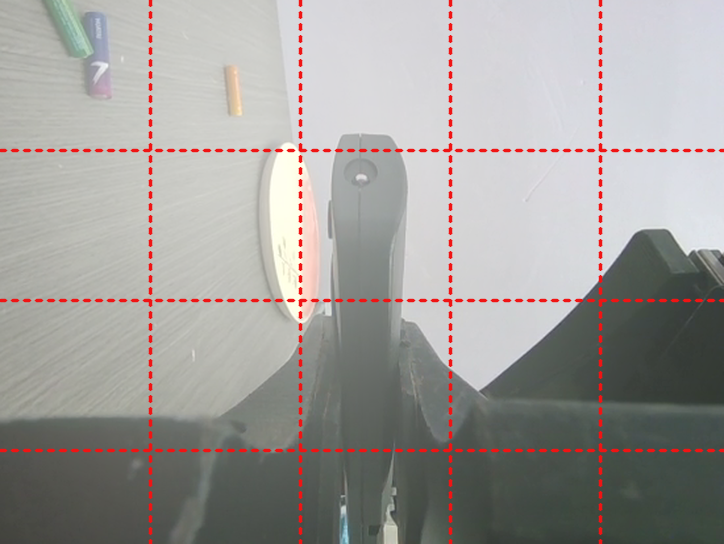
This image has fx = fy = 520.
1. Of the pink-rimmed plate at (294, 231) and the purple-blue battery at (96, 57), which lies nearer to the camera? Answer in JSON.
{"value": "purple-blue battery"}
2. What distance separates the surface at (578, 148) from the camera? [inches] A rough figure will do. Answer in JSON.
{"value_in": 27}
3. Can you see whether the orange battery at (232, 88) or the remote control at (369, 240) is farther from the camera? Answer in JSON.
{"value": "orange battery"}
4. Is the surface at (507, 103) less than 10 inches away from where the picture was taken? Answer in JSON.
{"value": false}
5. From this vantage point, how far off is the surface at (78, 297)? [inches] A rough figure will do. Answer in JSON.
{"value_in": 10}
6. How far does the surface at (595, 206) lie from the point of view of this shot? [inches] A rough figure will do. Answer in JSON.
{"value_in": 27}
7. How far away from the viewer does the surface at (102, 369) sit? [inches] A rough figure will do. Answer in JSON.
{"value_in": 10}
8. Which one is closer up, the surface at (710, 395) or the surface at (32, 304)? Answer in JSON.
{"value": "surface at (710, 395)"}
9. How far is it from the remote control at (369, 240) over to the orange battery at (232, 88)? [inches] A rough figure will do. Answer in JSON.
{"value_in": 16}
